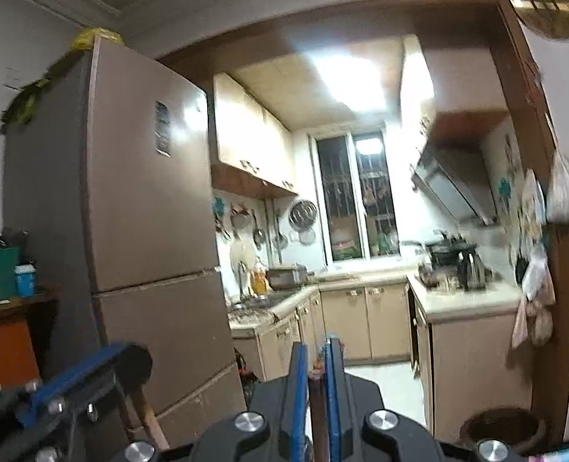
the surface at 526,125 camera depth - 1.2 meters
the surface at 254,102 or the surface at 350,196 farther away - the surface at 350,196
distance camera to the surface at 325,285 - 3.0 meters
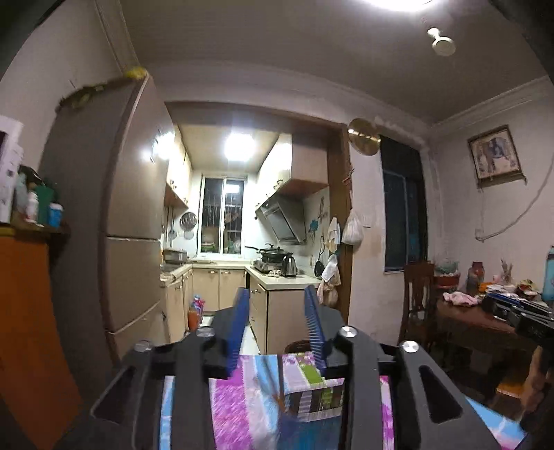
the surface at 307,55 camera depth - 1.2 meters
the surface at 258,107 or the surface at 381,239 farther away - the surface at 381,239
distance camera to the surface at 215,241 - 3.5 meters
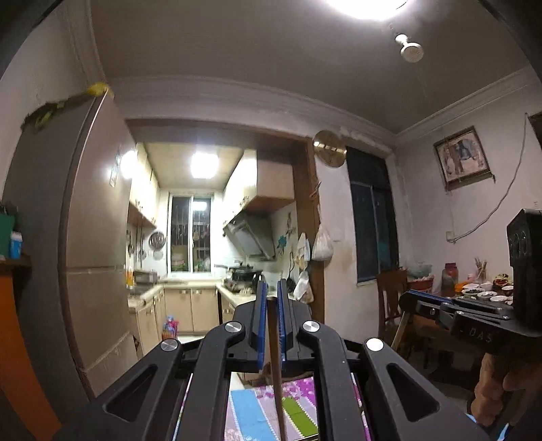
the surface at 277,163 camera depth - 1.8 meters
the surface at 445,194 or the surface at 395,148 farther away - the surface at 395,148
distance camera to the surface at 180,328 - 2.6 meters
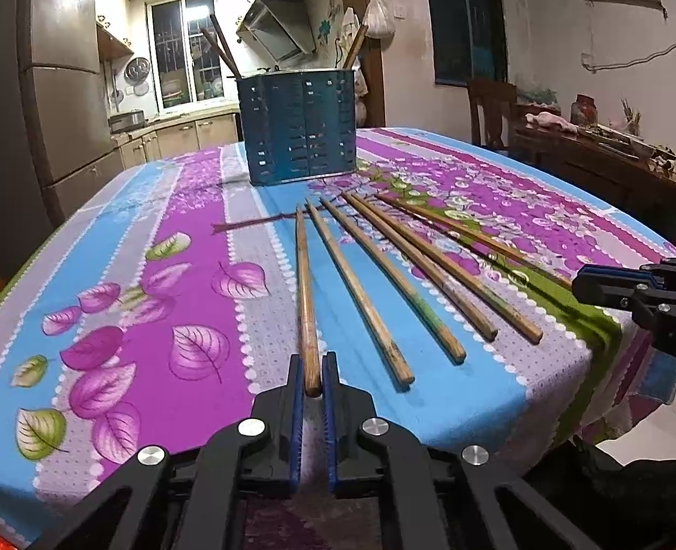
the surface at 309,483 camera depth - 0.1 meters
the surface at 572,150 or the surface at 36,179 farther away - the surface at 572,150
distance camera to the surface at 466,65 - 1.7 meters
